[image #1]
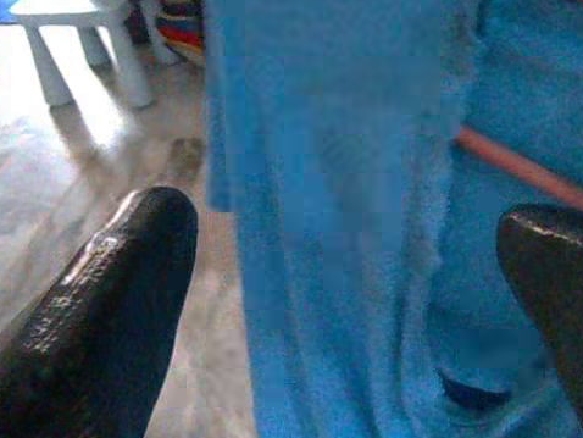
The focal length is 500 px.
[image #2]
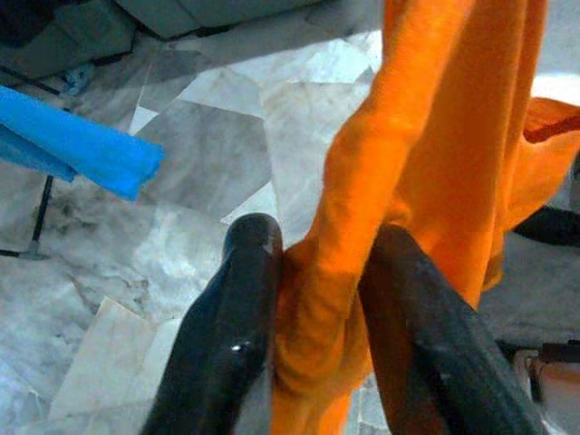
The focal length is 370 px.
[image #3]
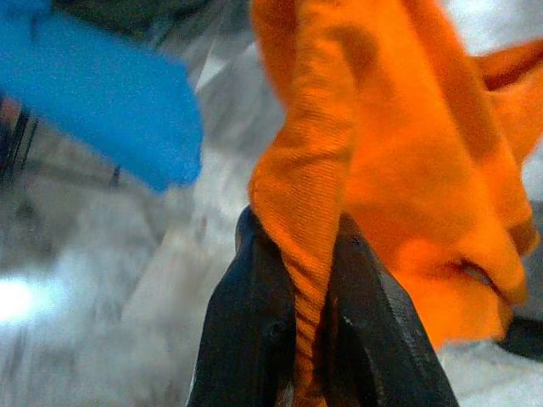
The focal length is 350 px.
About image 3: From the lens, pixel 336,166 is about 63 millimetres away.
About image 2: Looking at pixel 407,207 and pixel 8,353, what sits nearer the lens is pixel 407,207.
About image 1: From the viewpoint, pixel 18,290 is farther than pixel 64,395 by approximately 945 millimetres.
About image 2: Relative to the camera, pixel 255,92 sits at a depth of 1025 millimetres.
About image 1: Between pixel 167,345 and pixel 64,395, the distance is 27 millimetres.
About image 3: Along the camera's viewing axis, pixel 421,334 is 62 millimetres out.
